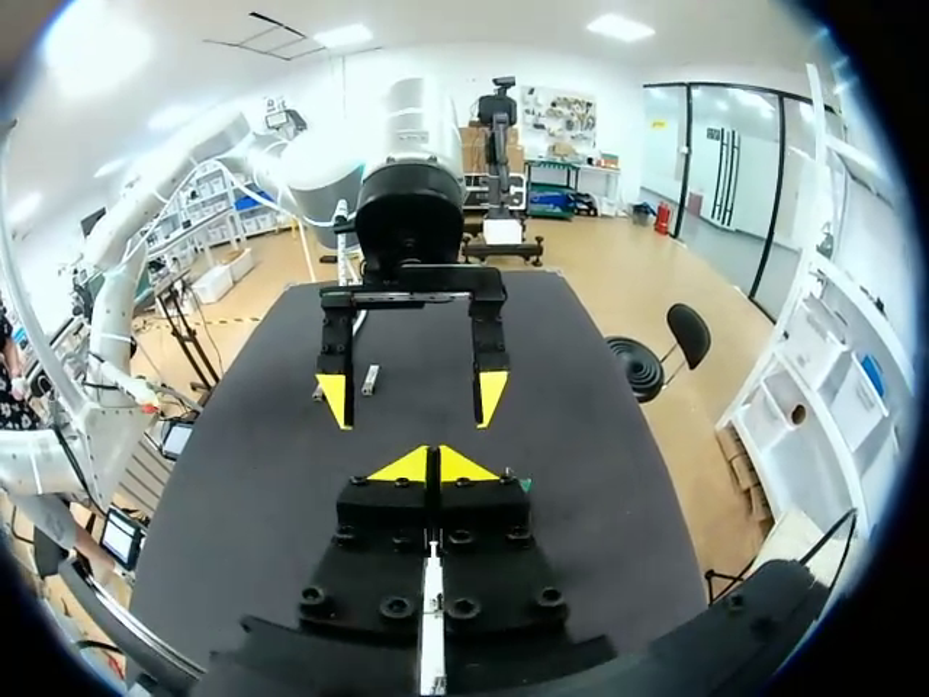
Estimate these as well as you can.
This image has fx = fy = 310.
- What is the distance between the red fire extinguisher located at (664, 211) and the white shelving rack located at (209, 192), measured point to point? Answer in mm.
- My estimate is 6816 mm.
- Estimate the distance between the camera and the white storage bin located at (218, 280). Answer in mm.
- I'd estimate 2433 mm.
